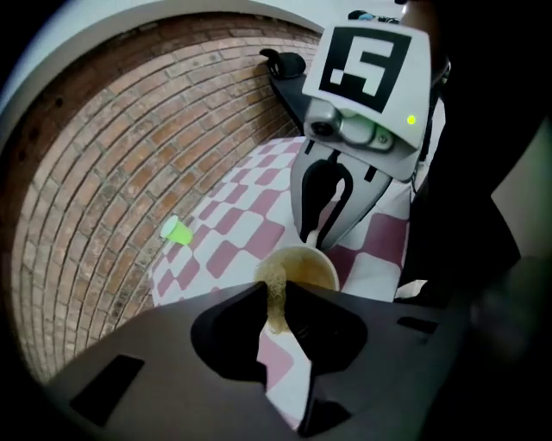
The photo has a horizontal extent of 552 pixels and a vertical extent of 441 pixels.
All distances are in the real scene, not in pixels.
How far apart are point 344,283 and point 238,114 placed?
691 millimetres

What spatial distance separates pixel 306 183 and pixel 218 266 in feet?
0.85

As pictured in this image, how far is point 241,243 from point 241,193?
18.3 cm

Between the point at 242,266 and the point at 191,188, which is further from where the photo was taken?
the point at 191,188

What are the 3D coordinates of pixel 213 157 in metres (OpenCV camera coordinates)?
(-0.248, -0.251, 0.467)

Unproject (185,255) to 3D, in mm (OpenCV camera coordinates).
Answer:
(-267, 106, 335)

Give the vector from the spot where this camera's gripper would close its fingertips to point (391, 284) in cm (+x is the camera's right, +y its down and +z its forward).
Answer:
(15.8, 4.0, 3.0)

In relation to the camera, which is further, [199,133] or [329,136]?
[199,133]

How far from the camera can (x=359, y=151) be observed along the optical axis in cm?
7.9

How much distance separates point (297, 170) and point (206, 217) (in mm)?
378

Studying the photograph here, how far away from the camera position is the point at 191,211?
0.46m

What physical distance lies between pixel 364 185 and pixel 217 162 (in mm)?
545

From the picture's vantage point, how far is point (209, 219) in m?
0.39

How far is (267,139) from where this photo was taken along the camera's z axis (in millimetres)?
623

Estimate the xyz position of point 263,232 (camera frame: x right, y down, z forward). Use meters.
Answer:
(-0.026, 0.027, 0.283)

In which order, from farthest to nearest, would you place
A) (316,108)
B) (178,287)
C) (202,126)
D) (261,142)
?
(261,142) > (202,126) > (178,287) > (316,108)

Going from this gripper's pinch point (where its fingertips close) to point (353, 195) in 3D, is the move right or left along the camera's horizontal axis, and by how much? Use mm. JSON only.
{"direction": "right", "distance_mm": 52}

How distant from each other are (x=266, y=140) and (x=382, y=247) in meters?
0.67

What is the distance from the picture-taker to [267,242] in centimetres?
26.4

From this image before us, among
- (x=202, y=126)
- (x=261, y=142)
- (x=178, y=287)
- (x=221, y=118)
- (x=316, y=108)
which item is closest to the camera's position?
(x=316, y=108)

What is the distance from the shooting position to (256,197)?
36.3cm

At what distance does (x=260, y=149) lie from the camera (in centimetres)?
56.9

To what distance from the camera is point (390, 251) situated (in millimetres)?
165

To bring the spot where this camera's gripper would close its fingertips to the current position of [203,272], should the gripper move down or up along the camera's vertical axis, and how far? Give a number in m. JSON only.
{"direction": "down", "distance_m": 0.073}

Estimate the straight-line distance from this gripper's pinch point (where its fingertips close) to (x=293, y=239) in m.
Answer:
0.14

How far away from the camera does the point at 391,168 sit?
7.0 cm
